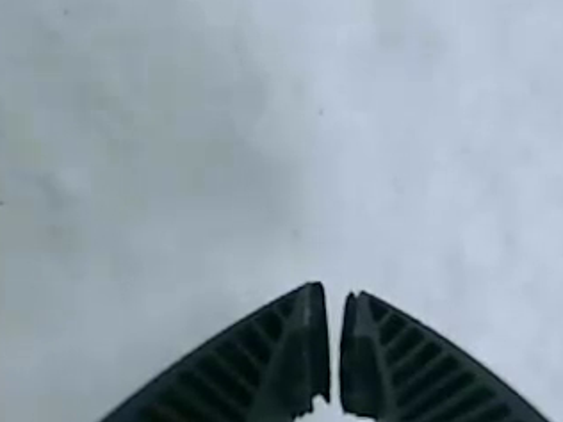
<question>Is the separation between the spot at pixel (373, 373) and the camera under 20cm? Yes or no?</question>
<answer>Yes.</answer>
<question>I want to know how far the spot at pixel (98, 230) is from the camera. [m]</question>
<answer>The spot at pixel (98, 230) sits about 0.151m away.</answer>
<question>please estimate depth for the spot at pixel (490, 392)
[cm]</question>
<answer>About 10.0cm from the camera.</answer>
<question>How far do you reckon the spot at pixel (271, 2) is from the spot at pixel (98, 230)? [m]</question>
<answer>I get 0.052m.</answer>
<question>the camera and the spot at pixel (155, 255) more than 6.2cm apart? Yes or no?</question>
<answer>Yes.</answer>
